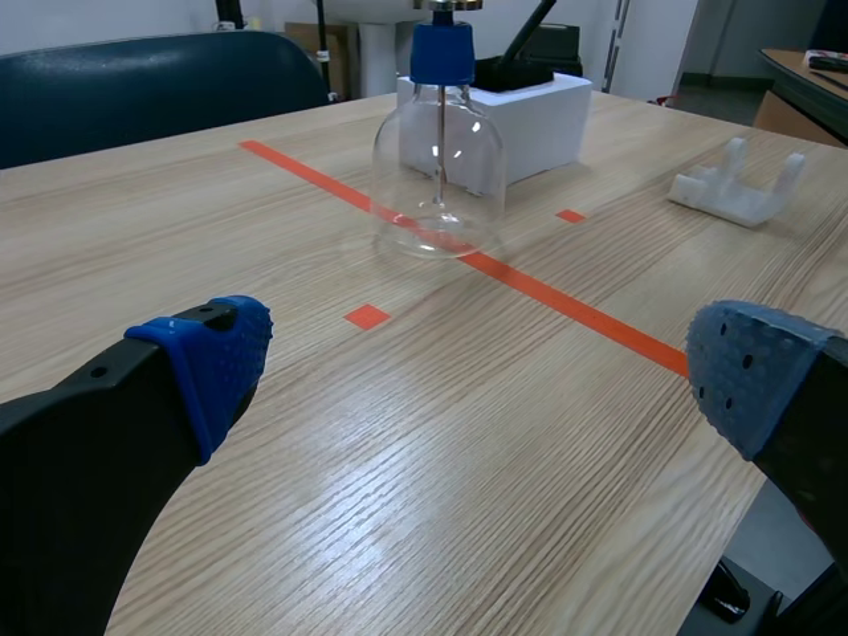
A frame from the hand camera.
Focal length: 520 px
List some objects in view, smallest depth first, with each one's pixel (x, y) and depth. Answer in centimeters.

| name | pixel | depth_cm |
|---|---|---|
| orange tape strip | [643, 343] | 30.0 |
| orange tape strip | [366, 317] | 30.9 |
| clear glass bottle | [437, 186] | 32.8 |
| white plastic holder | [717, 191] | 43.2 |
| black device | [502, 73] | 45.8 |
| white box | [542, 127] | 47.7 |
| dark blue chair | [56, 104] | 54.7 |
| black device | [323, 54] | 187.7 |
| black device | [554, 47] | 234.6 |
| cardboard box | [306, 35] | 245.6 |

